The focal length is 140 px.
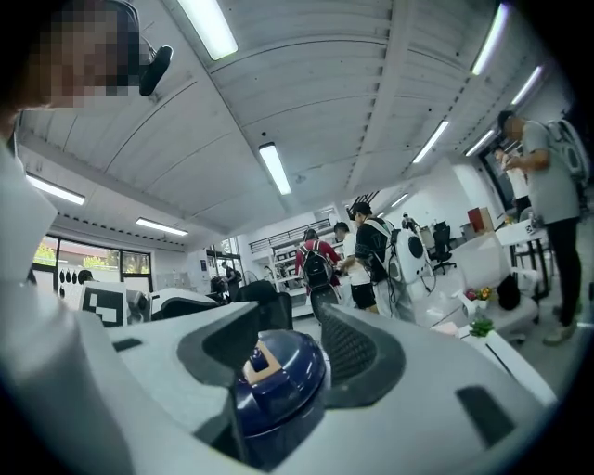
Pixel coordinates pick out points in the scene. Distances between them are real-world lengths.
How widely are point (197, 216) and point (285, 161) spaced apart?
2.321 m

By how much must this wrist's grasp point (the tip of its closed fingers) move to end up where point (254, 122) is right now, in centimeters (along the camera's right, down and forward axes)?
(-41.6, -141.8, 127.7)

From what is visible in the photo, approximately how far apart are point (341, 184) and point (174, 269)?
5.242 metres

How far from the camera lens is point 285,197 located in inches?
128.44

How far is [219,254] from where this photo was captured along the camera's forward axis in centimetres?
419.8

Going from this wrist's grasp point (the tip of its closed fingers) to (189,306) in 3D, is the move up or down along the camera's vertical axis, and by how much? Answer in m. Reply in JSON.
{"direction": "down", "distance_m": 0.062}

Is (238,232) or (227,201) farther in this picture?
(238,232)

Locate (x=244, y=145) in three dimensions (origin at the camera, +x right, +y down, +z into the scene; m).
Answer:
(-0.548, -1.103, 1.472)

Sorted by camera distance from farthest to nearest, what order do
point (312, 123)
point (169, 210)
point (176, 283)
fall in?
point (176, 283) → point (169, 210) → point (312, 123)

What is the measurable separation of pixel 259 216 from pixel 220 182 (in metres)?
1.714

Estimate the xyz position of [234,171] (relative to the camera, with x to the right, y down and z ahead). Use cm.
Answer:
(-89.1, -104.9, 204.0)

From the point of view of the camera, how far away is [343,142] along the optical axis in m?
2.009

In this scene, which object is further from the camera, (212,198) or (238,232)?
(238,232)

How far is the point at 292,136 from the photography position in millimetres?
1734

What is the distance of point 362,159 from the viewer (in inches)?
92.86

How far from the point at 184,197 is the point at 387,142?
13.059 feet

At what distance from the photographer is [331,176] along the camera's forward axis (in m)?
2.940

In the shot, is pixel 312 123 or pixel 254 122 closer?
pixel 254 122

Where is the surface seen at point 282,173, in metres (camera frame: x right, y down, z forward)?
(-0.108, -0.919, 1.918)

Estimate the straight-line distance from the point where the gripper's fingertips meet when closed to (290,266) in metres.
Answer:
3.216

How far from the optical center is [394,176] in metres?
3.400

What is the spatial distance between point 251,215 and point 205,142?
230.8cm

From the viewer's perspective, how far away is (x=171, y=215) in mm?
2272

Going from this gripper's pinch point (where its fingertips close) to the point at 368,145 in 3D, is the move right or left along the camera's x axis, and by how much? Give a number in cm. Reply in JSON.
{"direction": "right", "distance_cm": 136.5}

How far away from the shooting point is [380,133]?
171.2 centimetres

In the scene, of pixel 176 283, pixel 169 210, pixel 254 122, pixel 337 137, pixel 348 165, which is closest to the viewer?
pixel 254 122

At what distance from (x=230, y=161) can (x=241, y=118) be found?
0.694 metres
